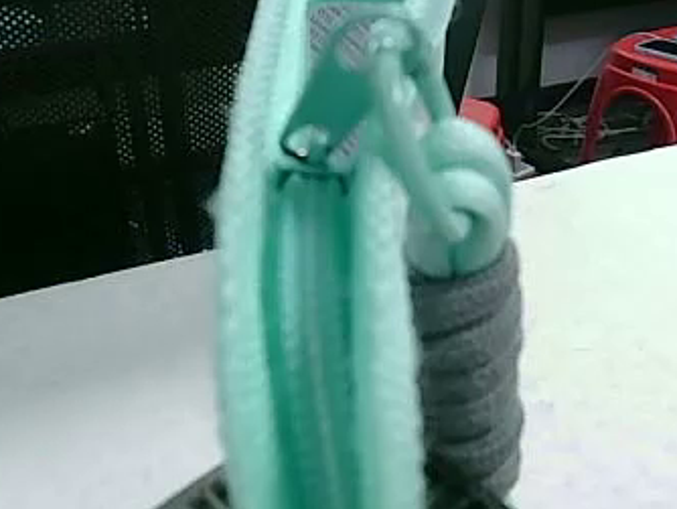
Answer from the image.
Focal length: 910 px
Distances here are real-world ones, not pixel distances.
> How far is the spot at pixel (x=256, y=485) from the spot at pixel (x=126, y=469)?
Estimated: 27.8 centimetres.
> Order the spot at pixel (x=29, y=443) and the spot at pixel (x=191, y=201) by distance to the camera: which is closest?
The spot at pixel (x=29, y=443) is closer.
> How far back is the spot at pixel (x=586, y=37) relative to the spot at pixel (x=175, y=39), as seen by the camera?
My estimate is 187.9 centimetres.
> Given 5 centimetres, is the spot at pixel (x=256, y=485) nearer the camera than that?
no
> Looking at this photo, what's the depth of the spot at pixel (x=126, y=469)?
It's about 36.1 centimetres away.
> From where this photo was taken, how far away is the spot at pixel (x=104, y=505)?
Close to 34.5 centimetres.
